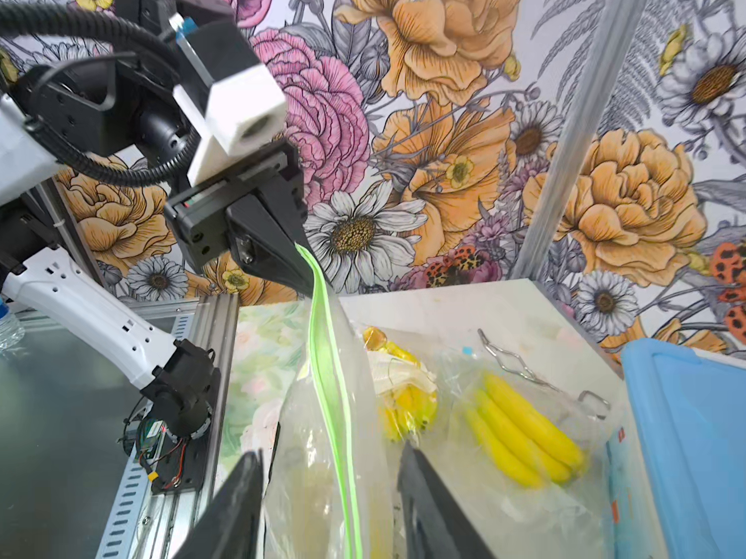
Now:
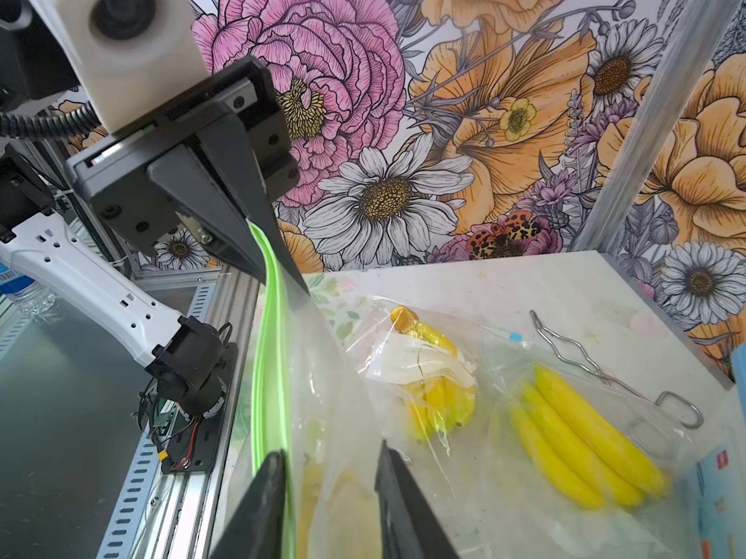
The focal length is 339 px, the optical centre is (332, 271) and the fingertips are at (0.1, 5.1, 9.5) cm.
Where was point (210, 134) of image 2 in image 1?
[267, 188]
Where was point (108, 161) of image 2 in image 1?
[198, 204]
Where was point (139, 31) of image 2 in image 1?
[253, 132]
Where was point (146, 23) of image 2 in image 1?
[259, 129]
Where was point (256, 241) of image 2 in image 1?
[306, 261]
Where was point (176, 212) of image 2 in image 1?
[236, 240]
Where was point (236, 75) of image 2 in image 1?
[276, 149]
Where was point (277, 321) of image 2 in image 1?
[328, 327]
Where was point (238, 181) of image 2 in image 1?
[287, 219]
